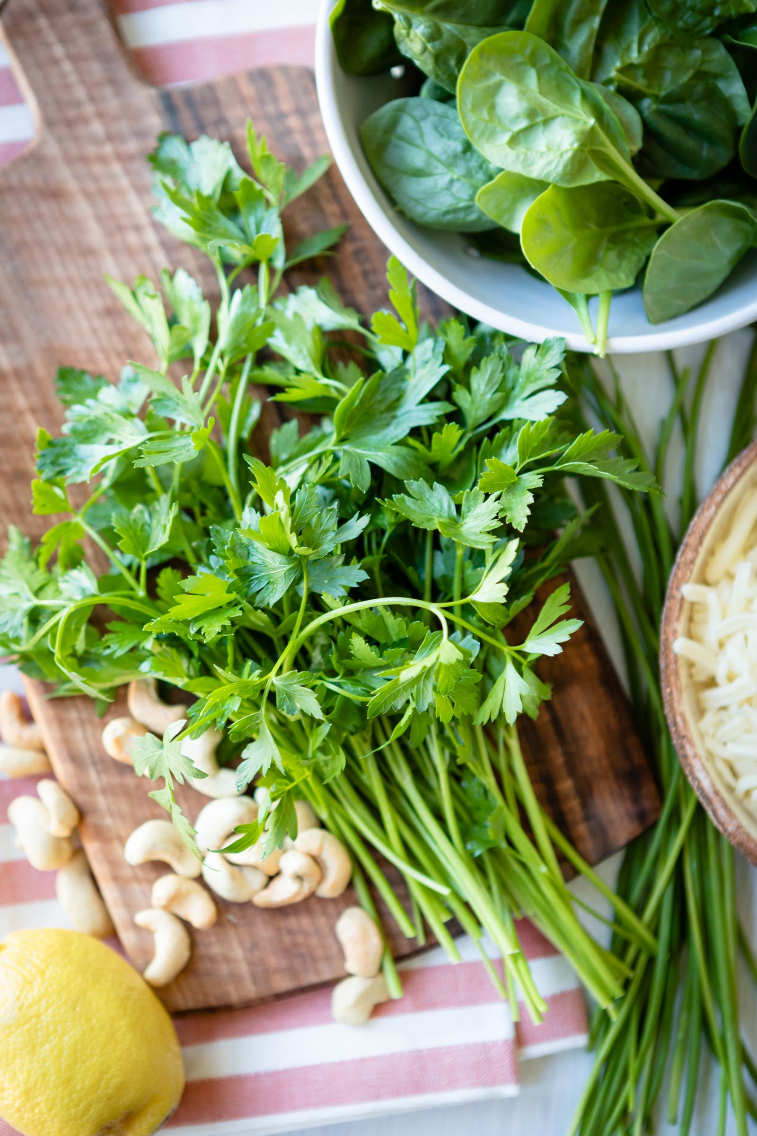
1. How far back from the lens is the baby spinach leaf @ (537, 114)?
37.3 centimeters
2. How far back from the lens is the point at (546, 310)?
42.0 centimeters
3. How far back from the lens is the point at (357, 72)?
40.6 centimeters
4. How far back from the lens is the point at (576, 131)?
36.9 centimeters
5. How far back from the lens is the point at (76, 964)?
42.6 centimeters
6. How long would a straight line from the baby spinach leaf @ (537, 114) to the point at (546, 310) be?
7.0 centimeters
